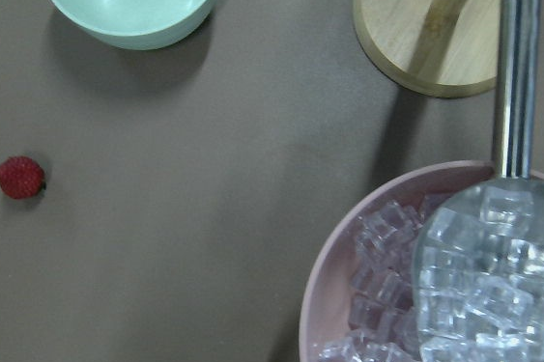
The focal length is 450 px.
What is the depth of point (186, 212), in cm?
34.4
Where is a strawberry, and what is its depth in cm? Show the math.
Position in the image: (21, 178)
Edges: (21, 155), (21, 199)
Span in the image = 199 - 155 = 44 px
Actual span: about 3.2 cm
Depth = focal length * actual span / span in the image = 450 * 3.2 / 44 = 32.7 cm
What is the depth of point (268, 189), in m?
0.347
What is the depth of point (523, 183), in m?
0.238
